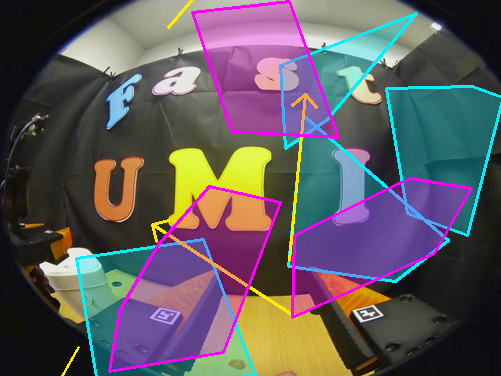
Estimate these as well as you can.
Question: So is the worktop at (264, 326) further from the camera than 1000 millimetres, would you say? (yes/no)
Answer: No

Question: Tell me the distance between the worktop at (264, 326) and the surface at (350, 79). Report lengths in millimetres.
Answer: 1170 millimetres

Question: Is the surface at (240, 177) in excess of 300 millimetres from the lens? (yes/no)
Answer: Yes

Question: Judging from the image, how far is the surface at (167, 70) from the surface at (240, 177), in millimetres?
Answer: 737 millimetres

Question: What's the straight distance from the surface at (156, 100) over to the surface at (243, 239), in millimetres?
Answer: 731 millimetres

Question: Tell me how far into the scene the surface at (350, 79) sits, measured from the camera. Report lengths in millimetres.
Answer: 591 millimetres

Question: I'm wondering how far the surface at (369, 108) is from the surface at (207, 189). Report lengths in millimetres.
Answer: 748 millimetres

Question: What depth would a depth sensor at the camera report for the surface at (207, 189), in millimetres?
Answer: 571 millimetres

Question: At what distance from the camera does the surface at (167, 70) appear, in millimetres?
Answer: 625 millimetres

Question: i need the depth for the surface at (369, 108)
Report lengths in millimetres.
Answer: 565 millimetres

